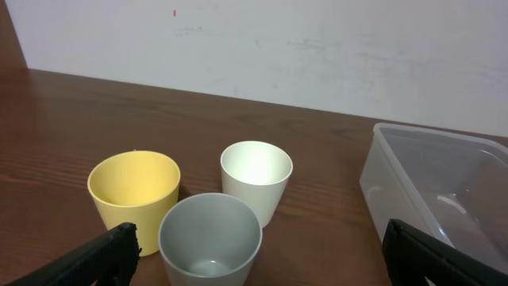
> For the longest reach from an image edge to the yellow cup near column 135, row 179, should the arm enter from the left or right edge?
right
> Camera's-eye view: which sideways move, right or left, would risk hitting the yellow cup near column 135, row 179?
left
